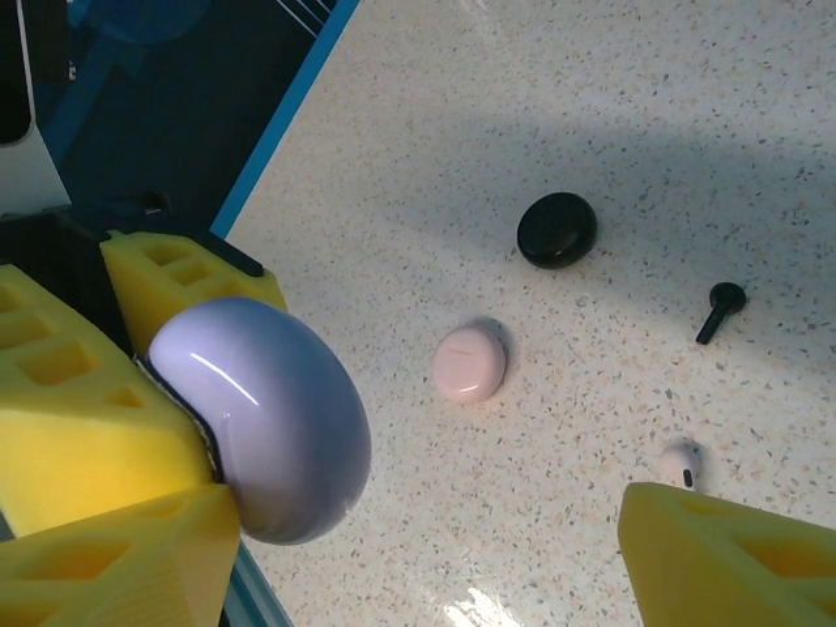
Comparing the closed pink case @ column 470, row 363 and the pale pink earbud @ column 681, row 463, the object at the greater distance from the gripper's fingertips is the closed pink case.
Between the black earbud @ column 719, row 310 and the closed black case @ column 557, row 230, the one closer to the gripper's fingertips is the black earbud.
